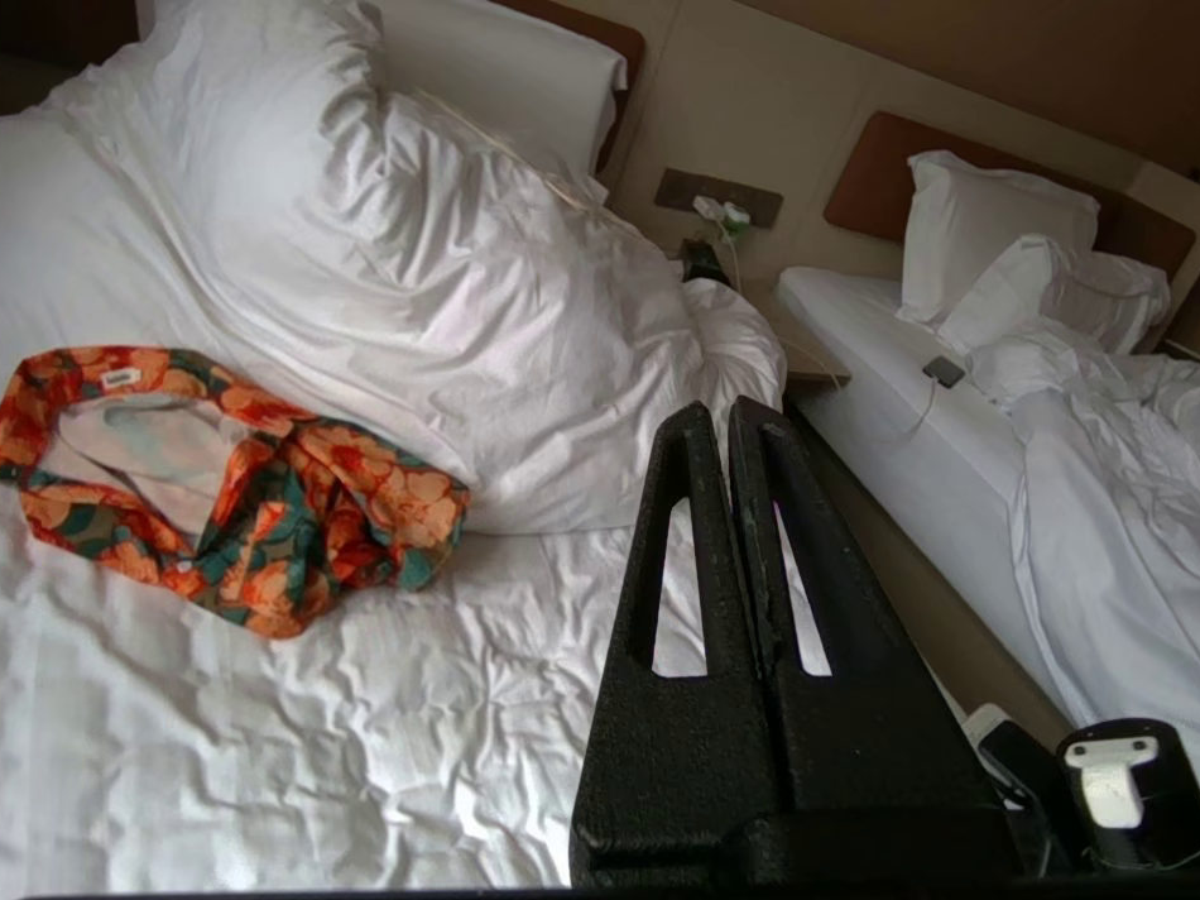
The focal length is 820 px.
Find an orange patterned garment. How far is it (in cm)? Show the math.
Position in the image: (240, 501)
Edge pixels: (4, 397), (428, 580)
Size in pixels = √((428 − 4)² + (580 − 397)²) = 462 px
Actual size ≈ 44.0 cm
Distance = focal length × actual size ÷ size in pixels = 820 × 44.0 ÷ 462 = 78.1 cm
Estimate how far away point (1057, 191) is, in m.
2.22
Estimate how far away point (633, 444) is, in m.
0.99
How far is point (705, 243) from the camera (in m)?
1.93
